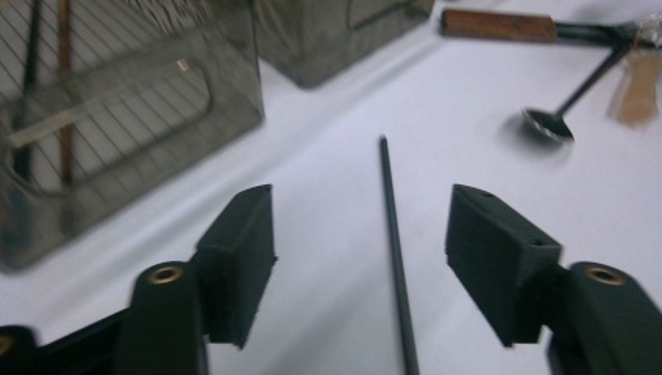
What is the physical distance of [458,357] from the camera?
0.147 m

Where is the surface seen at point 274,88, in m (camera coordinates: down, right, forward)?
(-0.069, -0.040, 0.235)

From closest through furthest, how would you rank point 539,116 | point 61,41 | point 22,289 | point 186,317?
point 186,317 < point 22,289 < point 539,116 < point 61,41

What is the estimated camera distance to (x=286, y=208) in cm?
18.4

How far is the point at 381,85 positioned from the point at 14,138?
0.664 feet

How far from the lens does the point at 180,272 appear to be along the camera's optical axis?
67 mm

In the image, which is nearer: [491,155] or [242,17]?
[242,17]

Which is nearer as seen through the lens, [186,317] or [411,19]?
[186,317]

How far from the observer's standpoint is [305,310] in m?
0.155

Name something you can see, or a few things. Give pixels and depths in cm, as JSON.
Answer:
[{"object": "chopstick", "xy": [395, 258], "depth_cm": 17.1}]

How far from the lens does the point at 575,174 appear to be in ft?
0.687

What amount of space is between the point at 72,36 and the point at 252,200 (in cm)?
26.1

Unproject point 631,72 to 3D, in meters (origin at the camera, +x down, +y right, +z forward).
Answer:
(-0.088, 0.231, 0.259)

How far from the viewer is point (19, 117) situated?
0.114 m

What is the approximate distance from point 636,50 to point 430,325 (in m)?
0.299

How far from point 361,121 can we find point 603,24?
10.57 inches

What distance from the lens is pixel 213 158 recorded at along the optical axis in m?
0.199

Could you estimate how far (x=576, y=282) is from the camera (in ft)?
0.207
